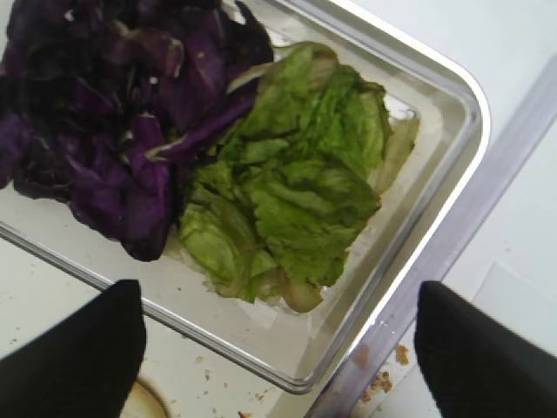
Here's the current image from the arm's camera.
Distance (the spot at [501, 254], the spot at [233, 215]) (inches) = 5.2
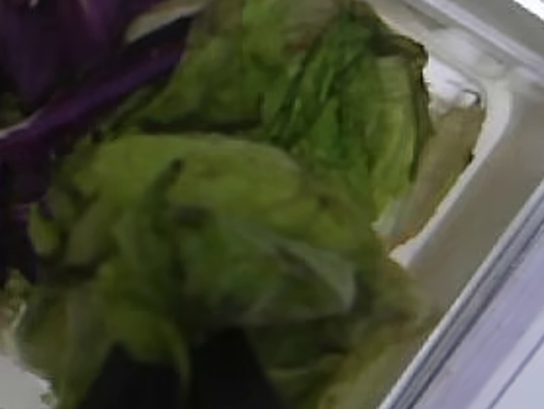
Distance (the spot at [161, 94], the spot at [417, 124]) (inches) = 2.3
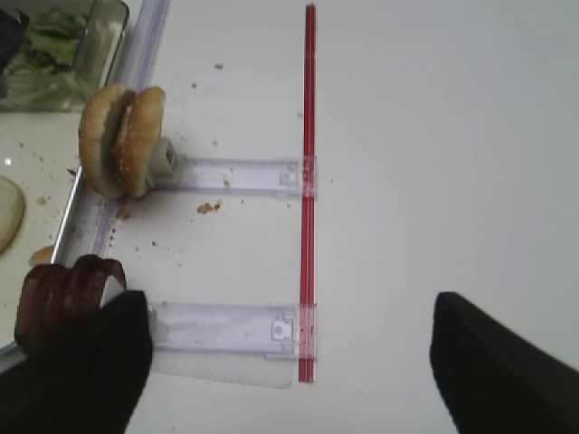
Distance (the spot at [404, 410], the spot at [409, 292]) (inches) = 3.2
